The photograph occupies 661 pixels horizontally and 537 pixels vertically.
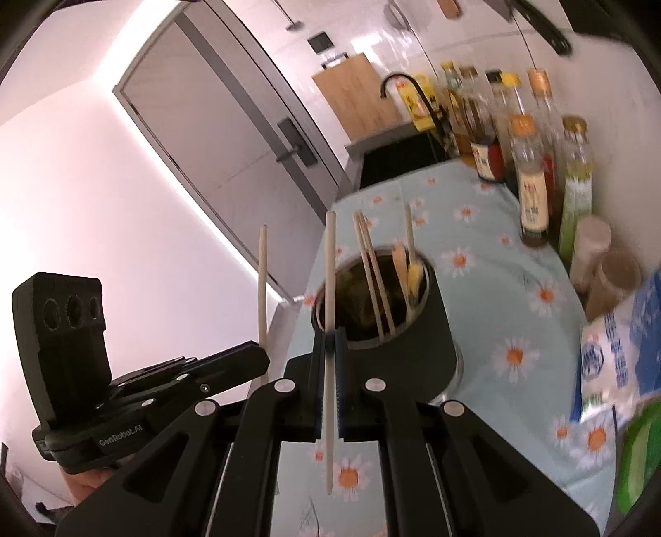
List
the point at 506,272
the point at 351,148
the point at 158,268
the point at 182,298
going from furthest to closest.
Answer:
the point at 182,298 > the point at 158,268 > the point at 351,148 > the point at 506,272

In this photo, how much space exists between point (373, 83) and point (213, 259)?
1.391 m

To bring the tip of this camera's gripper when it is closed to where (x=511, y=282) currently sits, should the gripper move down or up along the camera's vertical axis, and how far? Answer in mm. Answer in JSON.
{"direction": "up", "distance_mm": 25}

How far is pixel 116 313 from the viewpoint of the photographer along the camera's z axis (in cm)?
93.1

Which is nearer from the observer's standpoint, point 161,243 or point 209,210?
point 161,243

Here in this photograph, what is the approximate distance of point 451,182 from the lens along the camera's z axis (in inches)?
20.86

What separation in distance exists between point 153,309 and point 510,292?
147.7 cm

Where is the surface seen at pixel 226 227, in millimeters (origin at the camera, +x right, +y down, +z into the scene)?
(-682, -312, 1591)

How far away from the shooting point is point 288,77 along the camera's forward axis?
2.863 ft

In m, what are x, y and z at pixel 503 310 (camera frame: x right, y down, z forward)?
(0.232, 0.047, 0.274)

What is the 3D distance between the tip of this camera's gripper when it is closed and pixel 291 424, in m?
0.065

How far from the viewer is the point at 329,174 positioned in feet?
4.036

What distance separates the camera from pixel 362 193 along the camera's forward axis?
0.719 metres

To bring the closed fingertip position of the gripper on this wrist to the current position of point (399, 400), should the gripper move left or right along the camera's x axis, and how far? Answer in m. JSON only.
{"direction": "right", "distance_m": 0.021}

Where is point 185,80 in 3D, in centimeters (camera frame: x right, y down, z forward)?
(-75.2, -102.1, 88.2)

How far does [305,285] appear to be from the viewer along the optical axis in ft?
6.162

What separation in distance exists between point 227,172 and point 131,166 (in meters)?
0.635

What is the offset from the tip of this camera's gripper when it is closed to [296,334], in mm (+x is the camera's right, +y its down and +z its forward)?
(-58, 73, 324)

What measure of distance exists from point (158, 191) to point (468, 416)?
1.702 metres

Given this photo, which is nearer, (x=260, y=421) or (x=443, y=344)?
(x=260, y=421)

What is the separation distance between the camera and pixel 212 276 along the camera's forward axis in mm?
1537

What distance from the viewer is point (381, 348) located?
16.3 cm

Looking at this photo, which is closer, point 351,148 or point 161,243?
point 351,148

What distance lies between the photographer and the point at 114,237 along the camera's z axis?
976 mm

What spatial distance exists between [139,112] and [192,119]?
17.31 inches

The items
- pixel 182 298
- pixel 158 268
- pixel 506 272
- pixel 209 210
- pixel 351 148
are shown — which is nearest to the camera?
pixel 506 272

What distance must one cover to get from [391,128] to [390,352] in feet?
3.573
